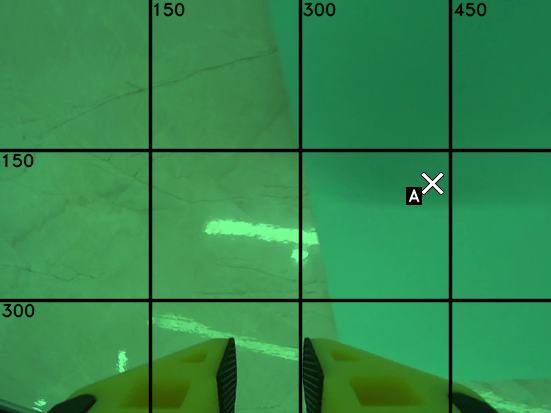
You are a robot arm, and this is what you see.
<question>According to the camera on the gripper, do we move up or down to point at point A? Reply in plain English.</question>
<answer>For pointing at point A, the required shift in the wrist image is up.</answer>
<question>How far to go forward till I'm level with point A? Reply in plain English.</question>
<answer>In the pointing direction, the distance still to close between the jaws and point A is 2.0 in.</answer>
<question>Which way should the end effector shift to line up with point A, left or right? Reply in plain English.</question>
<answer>To line up with point A, the gripper must shift right.</answer>
